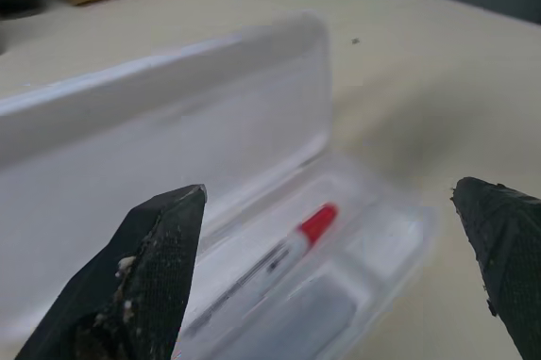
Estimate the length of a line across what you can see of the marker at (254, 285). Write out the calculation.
Real span ≈ 1.5 cm
Edge pixels: (244, 275), (264, 295)
Span in the image = sqrt((264 - 244)^2 + (295 - 275)^2) = 28 px
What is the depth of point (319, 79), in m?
0.227
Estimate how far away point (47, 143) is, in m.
0.125
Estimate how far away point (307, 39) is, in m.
0.199
